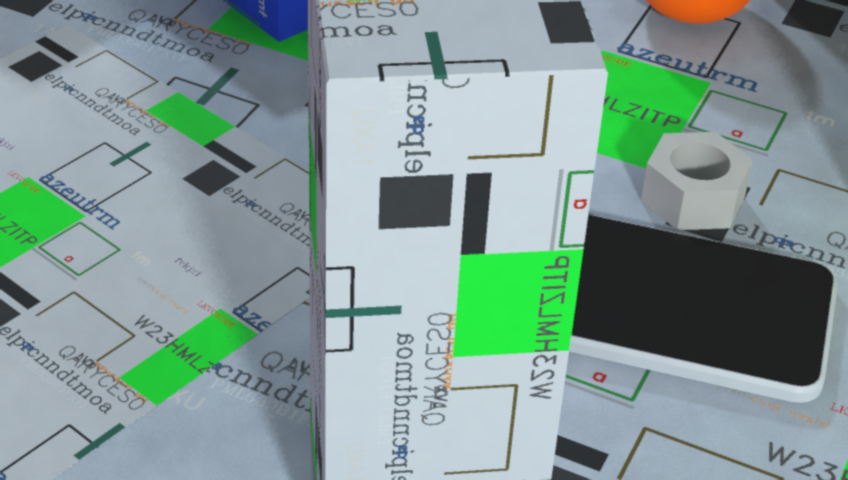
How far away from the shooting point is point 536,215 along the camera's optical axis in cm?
44.5

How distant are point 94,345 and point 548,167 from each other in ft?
0.792

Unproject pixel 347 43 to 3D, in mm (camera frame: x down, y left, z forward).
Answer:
(-50, 19, 420)

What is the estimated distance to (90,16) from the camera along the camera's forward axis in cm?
77.3

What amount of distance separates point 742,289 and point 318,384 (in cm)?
19.7

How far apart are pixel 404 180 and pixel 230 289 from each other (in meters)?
0.219

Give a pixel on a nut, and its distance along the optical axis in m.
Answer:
[696, 180], 0.666 m

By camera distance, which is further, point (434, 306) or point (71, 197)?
point (71, 197)

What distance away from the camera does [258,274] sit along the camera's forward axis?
0.643 m

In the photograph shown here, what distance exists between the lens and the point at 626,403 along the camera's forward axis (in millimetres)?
600

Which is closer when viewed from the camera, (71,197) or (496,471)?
(496,471)

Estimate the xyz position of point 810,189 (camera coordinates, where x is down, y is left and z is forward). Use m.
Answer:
(-0.021, -0.163, 0.698)

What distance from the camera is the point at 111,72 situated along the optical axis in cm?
74.0

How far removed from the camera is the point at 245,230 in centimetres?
66.3

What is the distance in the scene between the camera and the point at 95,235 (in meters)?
0.657

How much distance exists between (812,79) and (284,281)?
27.6 centimetres

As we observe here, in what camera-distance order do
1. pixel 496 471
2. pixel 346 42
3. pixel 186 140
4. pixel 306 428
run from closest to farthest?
pixel 346 42 → pixel 496 471 → pixel 306 428 → pixel 186 140

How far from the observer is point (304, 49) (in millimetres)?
760
